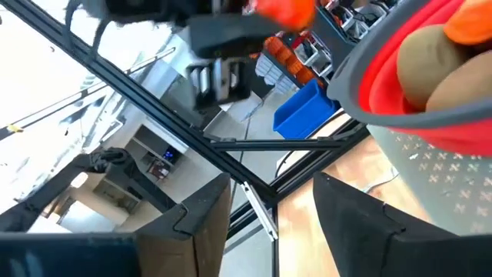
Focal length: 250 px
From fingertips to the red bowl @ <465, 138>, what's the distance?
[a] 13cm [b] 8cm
[a]
